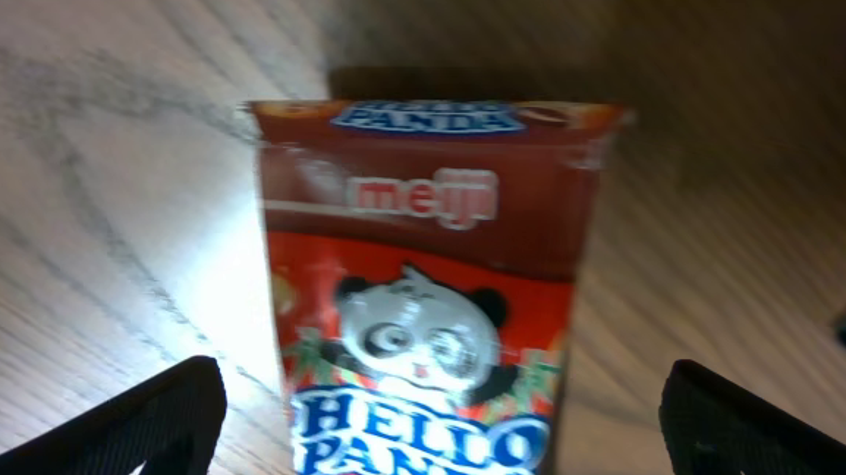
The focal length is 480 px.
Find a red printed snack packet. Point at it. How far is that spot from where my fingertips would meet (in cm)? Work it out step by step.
Where the fingertips would meet: pixel (433, 384), depth ≈ 9.5 cm
Red printed snack packet: pixel (427, 194), depth ≈ 7.9 cm
Ahead = object depth − fingertip depth = 7.9 − 9.5 = -1.6 cm
Right of the fingertips ≈ -0.1 cm
Down from the fingertips ≈ -3.7 cm
Straight-line distance = √(ahead² + right² + down²) = √((-1.6)² + (-0.1)² + (-3.7)²) = 4.0 cm
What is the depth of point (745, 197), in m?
0.134
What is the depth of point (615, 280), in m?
0.143
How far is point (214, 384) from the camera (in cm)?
9.5
